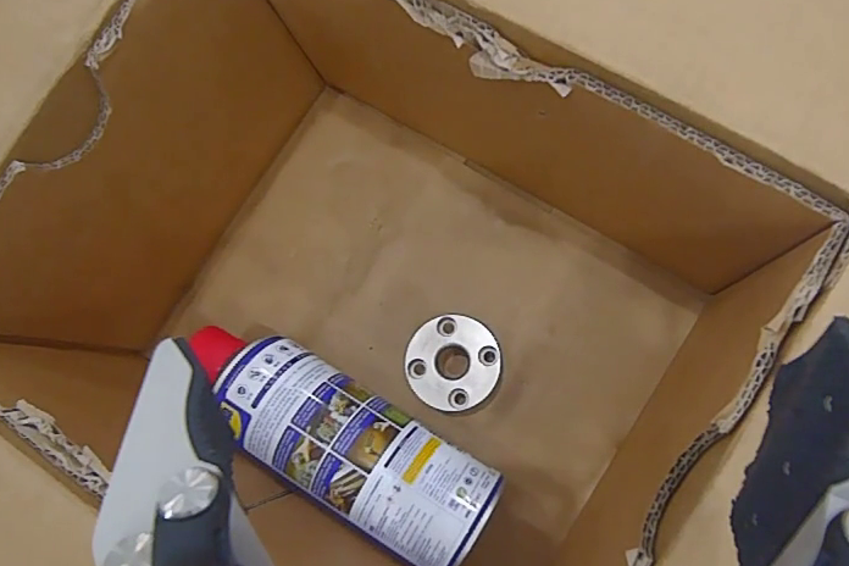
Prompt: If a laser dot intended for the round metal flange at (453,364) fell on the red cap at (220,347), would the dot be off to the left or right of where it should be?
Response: left

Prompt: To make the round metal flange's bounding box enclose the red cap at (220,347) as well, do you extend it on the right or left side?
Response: left

